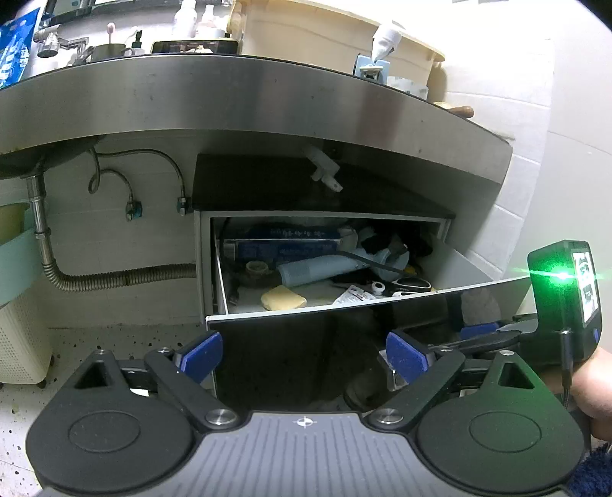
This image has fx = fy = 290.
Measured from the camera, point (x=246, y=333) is 18.5 centimetres away.
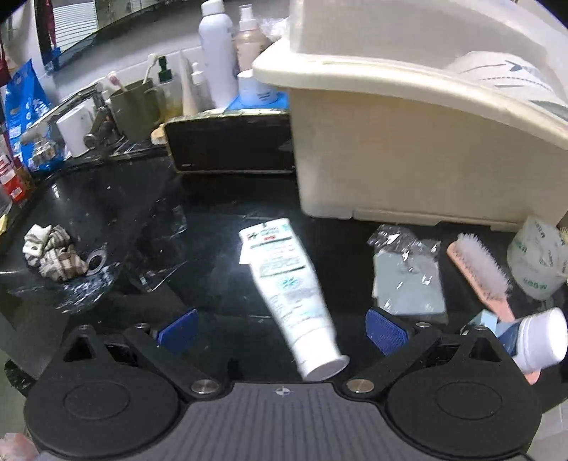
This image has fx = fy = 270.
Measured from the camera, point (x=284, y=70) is 13.2 centimetres away.
